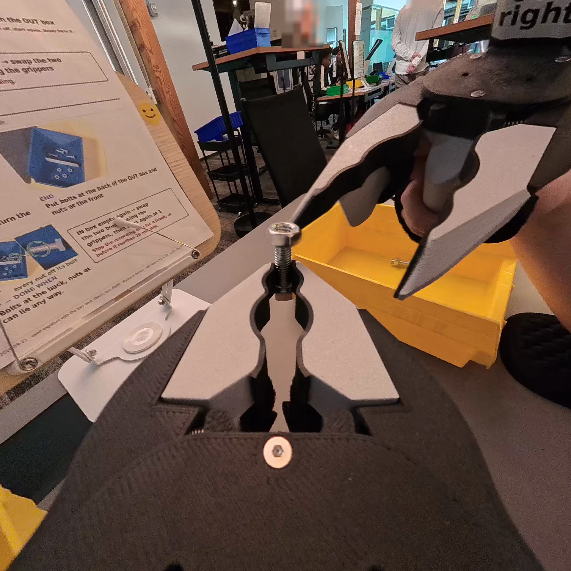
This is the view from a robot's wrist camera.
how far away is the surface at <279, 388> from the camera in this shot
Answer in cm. About 31.2 cm
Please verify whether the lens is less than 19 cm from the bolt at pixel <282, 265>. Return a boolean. True
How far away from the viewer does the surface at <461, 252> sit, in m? About 0.096 m
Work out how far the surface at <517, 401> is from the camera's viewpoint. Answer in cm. About 26.3 cm
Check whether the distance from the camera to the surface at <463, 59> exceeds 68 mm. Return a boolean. True
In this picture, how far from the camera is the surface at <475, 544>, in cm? About 3.9 cm
